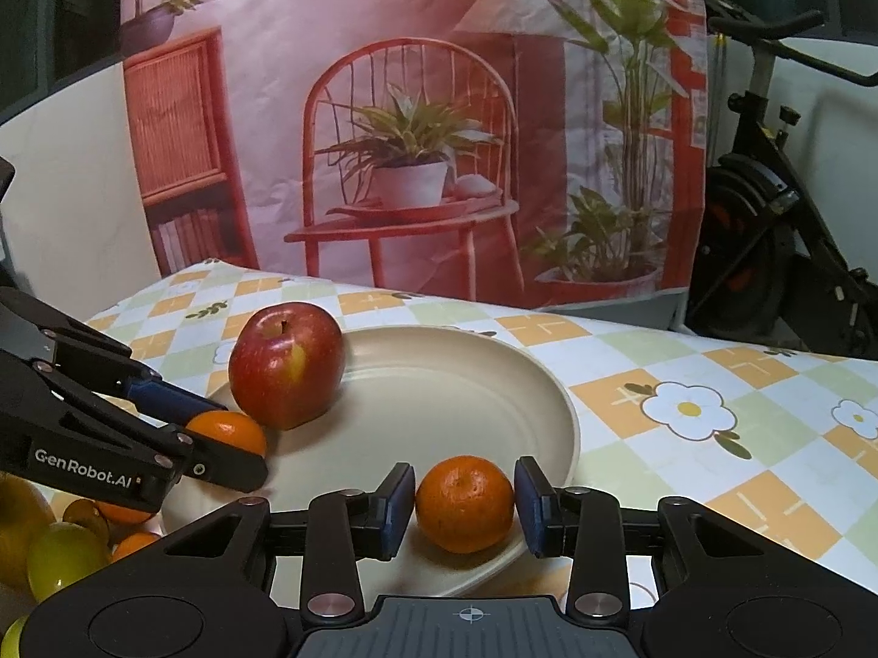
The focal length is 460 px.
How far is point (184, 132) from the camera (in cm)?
62.7
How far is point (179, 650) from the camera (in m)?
0.040
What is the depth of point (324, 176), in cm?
75.9
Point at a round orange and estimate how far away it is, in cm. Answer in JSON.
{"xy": [466, 512], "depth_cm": 13.1}
